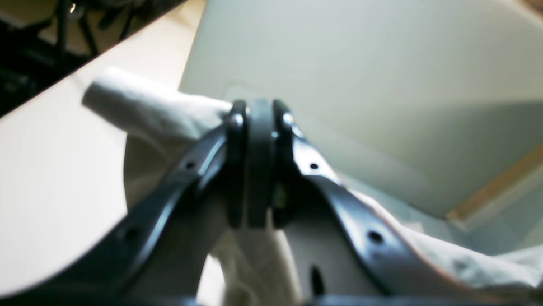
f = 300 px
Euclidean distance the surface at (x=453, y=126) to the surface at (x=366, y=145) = 17.4 cm
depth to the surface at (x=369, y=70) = 57.7 cm
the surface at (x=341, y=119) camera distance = 63.9 cm
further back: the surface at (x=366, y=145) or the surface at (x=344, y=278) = The surface at (x=366, y=145)
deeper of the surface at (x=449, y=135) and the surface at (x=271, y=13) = The surface at (x=449, y=135)
